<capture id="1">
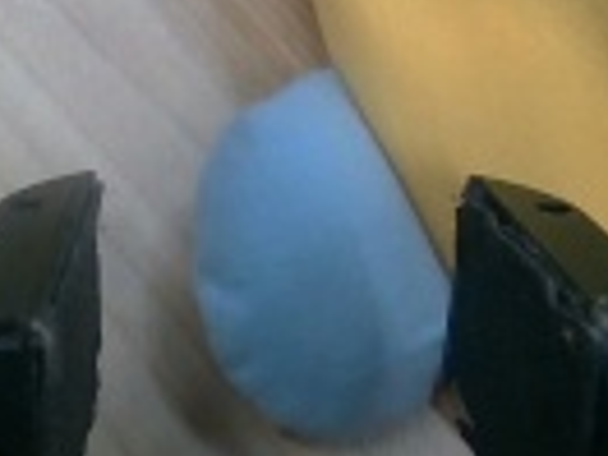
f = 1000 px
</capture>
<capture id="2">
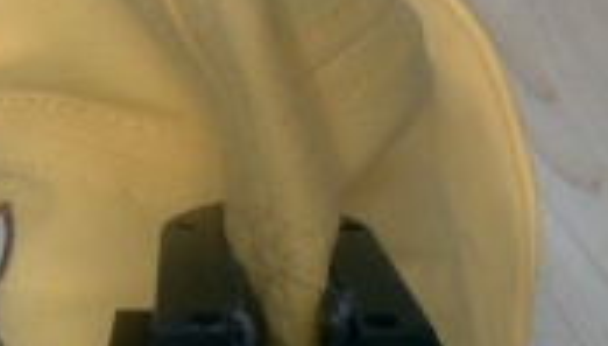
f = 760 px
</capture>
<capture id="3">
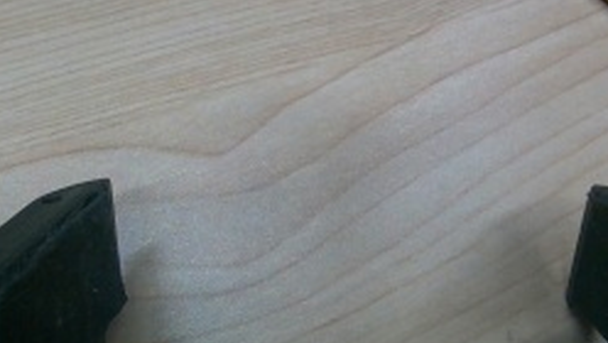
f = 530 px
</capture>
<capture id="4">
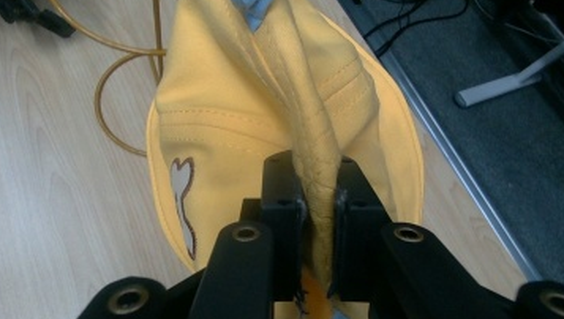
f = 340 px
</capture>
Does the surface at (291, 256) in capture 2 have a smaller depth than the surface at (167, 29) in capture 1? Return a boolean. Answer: True
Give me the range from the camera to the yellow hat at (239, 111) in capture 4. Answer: About 12.3 cm.
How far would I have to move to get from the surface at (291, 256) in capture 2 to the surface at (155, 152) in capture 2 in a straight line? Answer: About 4.1 cm.
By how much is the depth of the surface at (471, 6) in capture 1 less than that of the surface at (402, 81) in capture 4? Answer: 127.0 cm.
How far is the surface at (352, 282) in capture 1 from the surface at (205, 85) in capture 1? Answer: About 4.2 cm.
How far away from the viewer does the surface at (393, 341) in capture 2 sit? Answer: About 7.8 cm.
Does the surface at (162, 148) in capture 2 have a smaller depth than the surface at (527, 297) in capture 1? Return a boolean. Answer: False
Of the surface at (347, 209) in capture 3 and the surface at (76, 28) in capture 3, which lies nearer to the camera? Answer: The surface at (347, 209) in capture 3.
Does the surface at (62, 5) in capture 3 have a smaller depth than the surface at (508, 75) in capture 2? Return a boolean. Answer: True
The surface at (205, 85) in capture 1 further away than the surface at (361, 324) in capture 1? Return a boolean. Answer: True
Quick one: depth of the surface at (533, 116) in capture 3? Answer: About 12.1 cm.
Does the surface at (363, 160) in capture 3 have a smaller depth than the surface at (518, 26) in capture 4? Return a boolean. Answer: True
